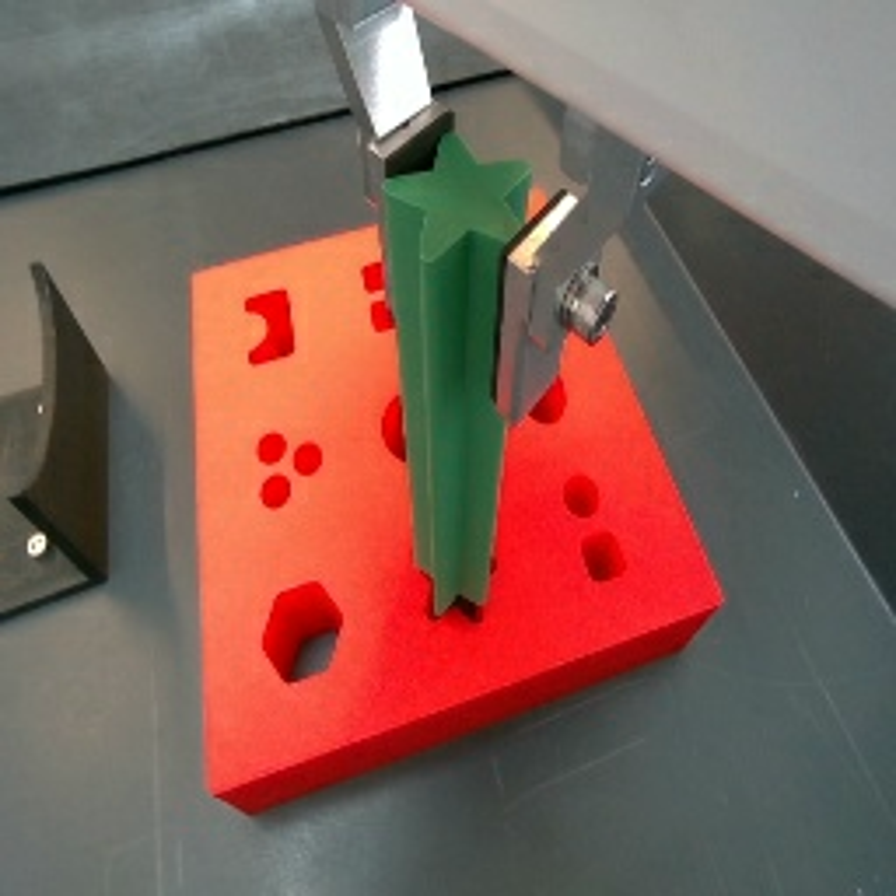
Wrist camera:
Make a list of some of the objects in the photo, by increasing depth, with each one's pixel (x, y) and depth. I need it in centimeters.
- black plastic bracket: [54, 435]; 27.7 cm
- red block with holes: [327, 663]; 28.1 cm

